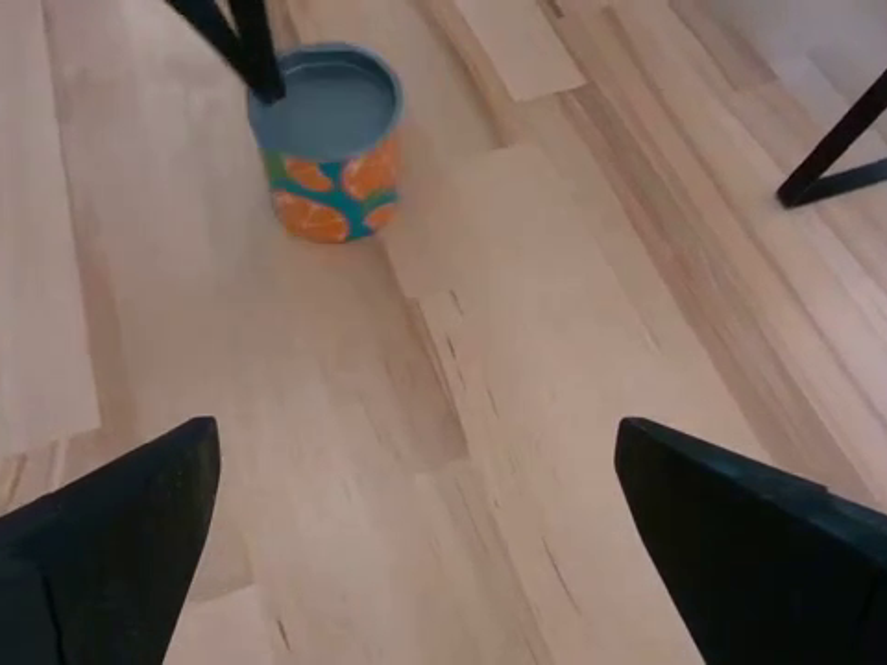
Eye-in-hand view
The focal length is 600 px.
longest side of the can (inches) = 3.2
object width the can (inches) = 2.1
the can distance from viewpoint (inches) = 9.5
